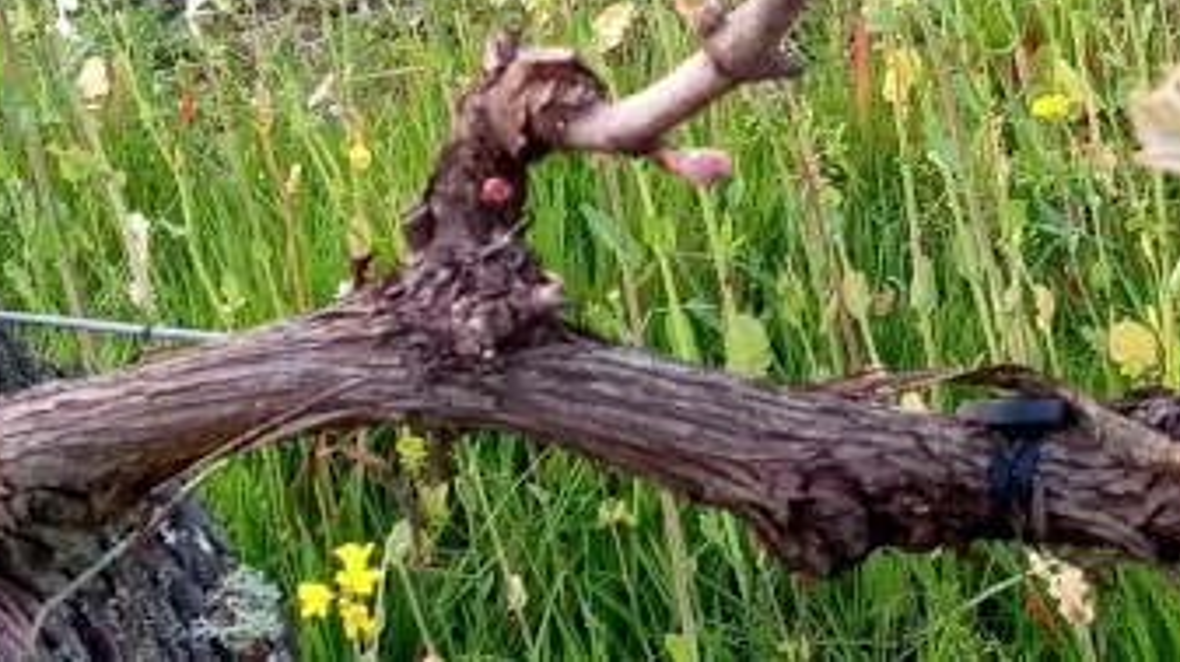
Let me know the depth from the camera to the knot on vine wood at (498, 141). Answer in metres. around 1.195 meters
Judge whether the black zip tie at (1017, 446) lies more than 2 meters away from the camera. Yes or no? no
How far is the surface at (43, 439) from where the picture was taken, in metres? around 1.356 meters
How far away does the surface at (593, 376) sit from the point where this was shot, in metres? around 1.204 meters
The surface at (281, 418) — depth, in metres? around 1.265 meters
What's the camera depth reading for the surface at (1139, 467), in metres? around 1.157 meters
